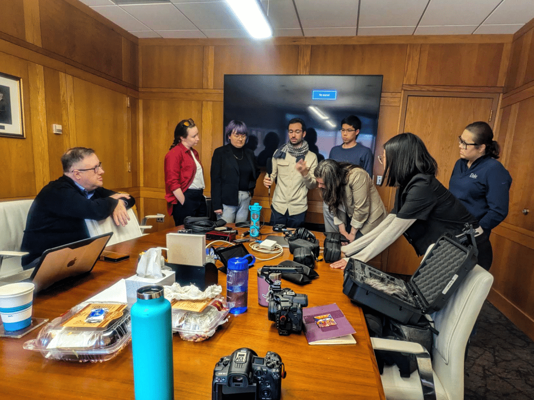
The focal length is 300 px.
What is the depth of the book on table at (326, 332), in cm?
95.1
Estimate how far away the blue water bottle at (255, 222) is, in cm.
211.9
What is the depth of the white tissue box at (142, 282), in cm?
94.9
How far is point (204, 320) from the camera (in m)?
0.883
